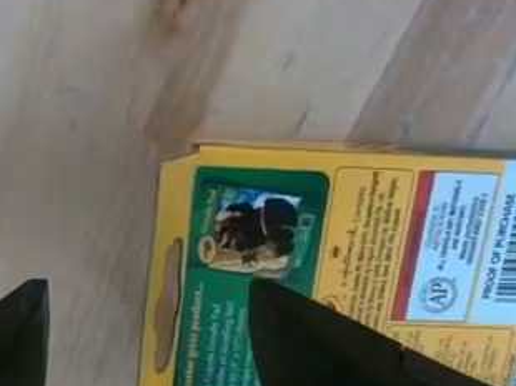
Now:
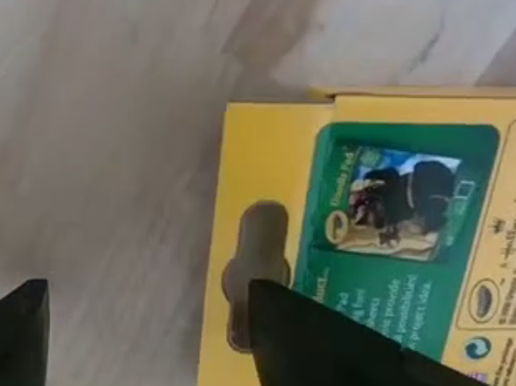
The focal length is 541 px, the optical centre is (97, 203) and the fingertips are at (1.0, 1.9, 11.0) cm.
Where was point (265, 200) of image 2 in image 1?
[176, 237]
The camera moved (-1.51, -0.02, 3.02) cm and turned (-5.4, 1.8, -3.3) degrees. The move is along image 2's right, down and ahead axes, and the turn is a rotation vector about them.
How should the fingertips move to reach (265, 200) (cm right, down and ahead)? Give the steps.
Match in image 1: (176, 237)
Lens distortion: small
Without the rotation = (176, 237) rotated by (5.4, -1.8, 3.3) degrees = (158, 190)
Disparity in x = 158 − 265 = -107 px
Pixels from centre = 158 − 97 = 61 px
Depth = (focal length × move right − pixels from centre × move ahead) / disparity = (541 × (-1.51) − 61 × 3.02) / (-107) = (-816.91 − 184.22) / (-107) = -1001.13 / (-107) = 9.4 cm
Right of the camera = (x − centre x) × depth / focal length = (265 − 97) × 9.4 / 541 = 2.9 cm
Down from the camera = (y − centre y) × depth / focal length = (200 − 203) × 9.4 / 541 = -0.1 cm
Offset = (right, down, depth) − fingertips = (2.9, -0.1, 9.4) − (1.0, 1.9, 11.0) = (1.9, -2.0, -1.6) cm
Between the fingers? no
